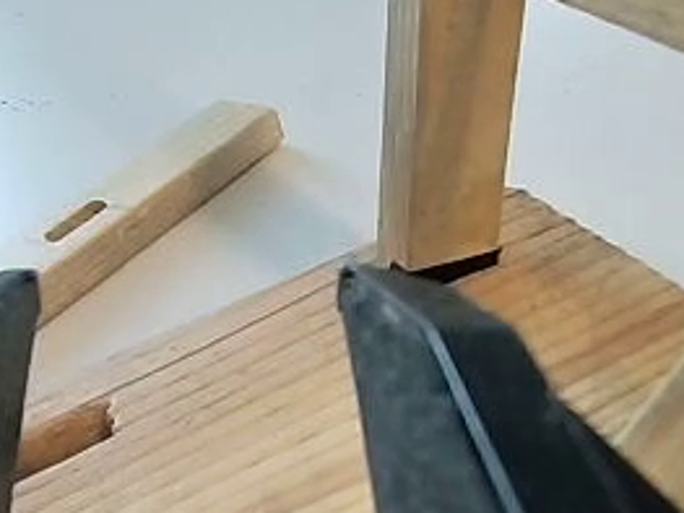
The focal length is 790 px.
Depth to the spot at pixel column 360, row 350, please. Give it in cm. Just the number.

9.9

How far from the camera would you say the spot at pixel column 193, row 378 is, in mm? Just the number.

231

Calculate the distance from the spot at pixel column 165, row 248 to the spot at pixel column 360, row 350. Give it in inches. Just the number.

8.8

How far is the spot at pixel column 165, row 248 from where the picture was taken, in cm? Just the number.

31.0

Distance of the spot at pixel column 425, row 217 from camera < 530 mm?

yep

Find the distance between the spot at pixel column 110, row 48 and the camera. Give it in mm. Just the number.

458

